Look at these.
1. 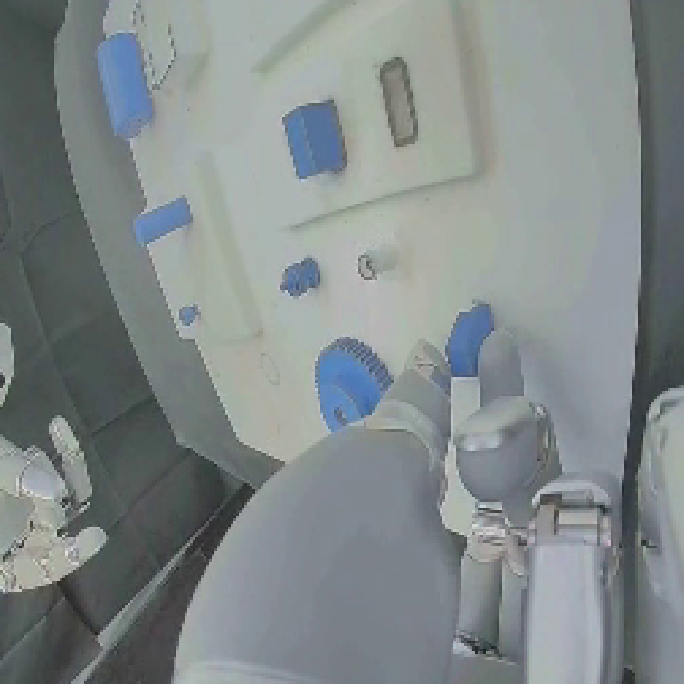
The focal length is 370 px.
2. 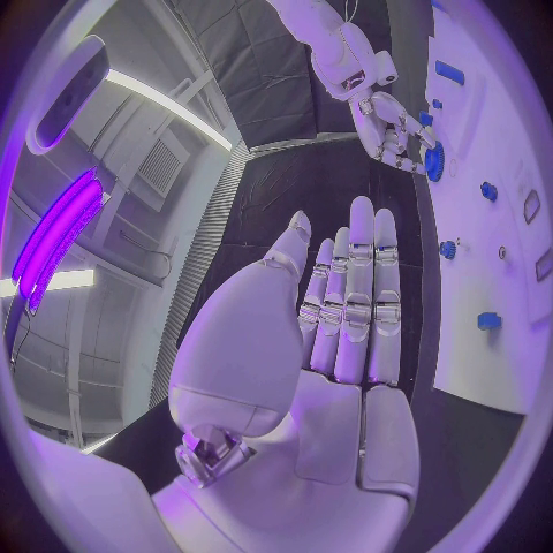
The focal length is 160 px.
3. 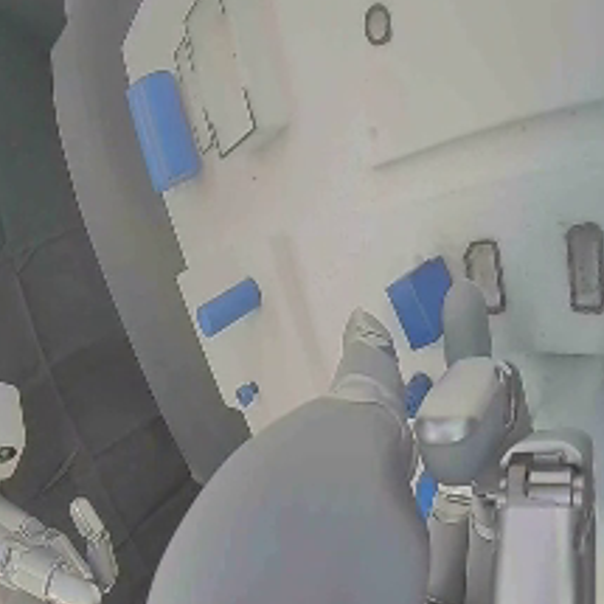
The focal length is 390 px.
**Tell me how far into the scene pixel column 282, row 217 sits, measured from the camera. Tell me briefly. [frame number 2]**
962 mm, roughly.

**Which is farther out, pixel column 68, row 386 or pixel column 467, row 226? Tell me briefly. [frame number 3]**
Pixel column 68, row 386 is further.

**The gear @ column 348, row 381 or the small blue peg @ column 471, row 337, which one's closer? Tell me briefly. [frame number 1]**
I'd say the small blue peg.

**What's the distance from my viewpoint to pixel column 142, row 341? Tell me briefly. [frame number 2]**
The camera is 1416 mm from pixel column 142, row 341.

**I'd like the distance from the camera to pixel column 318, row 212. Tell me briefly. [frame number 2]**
Approximately 853 mm.

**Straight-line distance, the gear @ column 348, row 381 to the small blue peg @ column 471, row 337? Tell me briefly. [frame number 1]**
That's roughly 83 mm.

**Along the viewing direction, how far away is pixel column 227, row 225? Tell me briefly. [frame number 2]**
Approximately 1205 mm.

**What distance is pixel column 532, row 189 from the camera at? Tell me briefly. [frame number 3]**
Pixel column 532, row 189 sits about 105 mm away.

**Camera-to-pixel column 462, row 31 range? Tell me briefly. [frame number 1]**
Roughly 103 mm from the viewpoint.

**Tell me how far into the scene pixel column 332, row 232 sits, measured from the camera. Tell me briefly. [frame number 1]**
Maybe 183 mm.

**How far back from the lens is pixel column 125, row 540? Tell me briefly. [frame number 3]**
1045 mm.

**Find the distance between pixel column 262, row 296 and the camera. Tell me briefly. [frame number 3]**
Somewhere near 234 mm.

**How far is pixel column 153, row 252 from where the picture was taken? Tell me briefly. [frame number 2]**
The depth is 1715 mm.

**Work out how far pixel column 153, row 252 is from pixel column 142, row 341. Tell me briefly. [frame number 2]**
Approximately 949 mm.

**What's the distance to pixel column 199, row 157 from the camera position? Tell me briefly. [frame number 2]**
That's 1961 mm.

